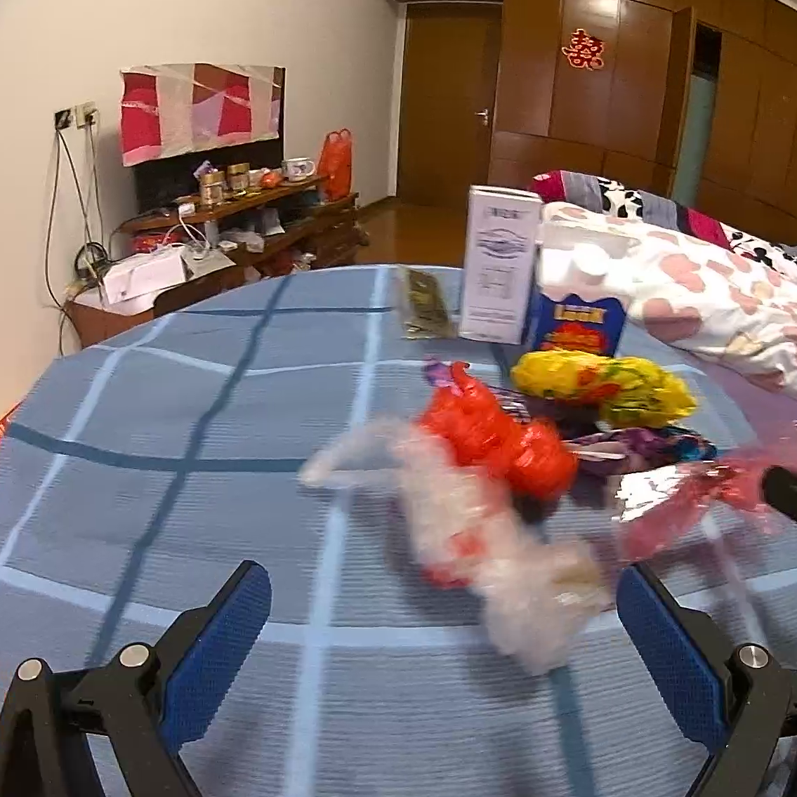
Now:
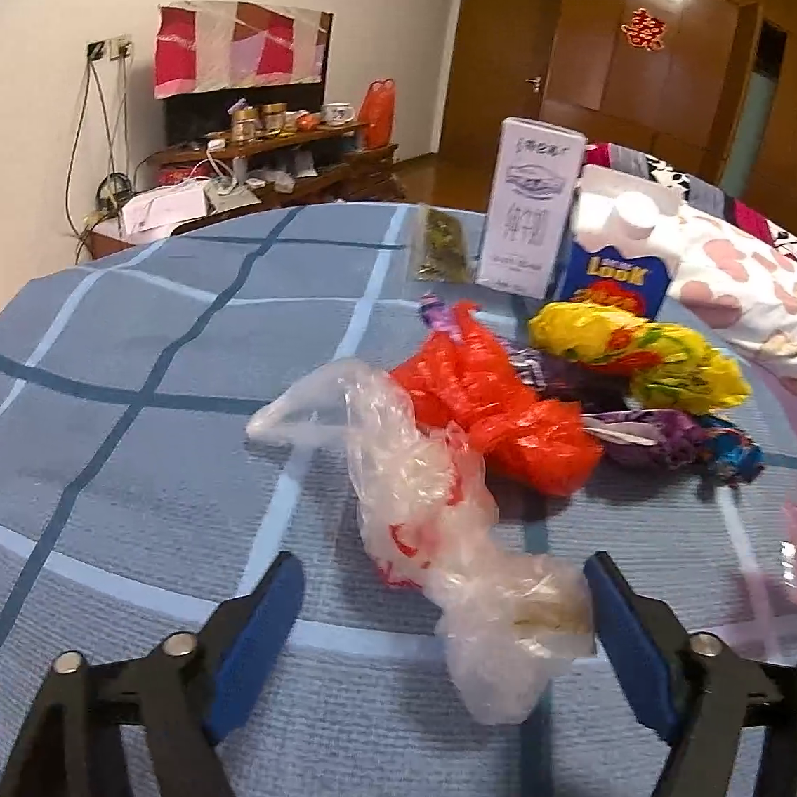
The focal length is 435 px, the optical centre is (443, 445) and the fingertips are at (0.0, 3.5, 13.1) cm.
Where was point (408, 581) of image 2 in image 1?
[463, 580]
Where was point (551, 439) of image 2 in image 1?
[541, 462]
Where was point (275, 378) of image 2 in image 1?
[306, 438]
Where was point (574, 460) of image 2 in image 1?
[559, 476]
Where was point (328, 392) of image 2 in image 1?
[370, 444]
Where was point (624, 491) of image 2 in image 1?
[604, 497]
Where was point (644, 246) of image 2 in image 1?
[601, 290]
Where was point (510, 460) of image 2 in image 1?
[515, 479]
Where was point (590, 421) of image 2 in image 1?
[570, 445]
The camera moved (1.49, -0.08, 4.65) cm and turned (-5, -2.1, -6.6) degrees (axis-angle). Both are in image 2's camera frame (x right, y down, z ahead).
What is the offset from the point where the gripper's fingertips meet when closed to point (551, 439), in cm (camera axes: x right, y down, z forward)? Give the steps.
Match in image 1: (541, 462)
Lens distortion: small
Without the rotation = (541, 462) rotated by (5, 2.1, 6.6) degrees = (557, 436)
Disparity in x = 557 - 551 = 6 px, too small to triangulate
Depth ≈ 15.9 cm
Right of the camera ≈ 4.1 cm
Down from the camera ≈ -0.2 cm
From the fingertips = (right, down, depth) - fingertips = (4.1, -0.2, 15.9) - (0.0, 3.5, 13.1) = (4.1, -3.7, 2.8) cm
Between the fingers? no
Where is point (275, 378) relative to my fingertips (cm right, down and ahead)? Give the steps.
Match in image 1: (306, 438)
Lens distortion: too large to triangulate
Depth ≈ 21.5 cm
Right of the camera ≈ -8.8 cm
Down from the camera ≈ -3.5 cm
From the fingertips = (right, down, depth) - fingertips = (-8.8, -3.5, 21.5) - (0.0, 3.5, 13.1) = (-8.8, -7.0, 8.4) cm
Between the fingers? no
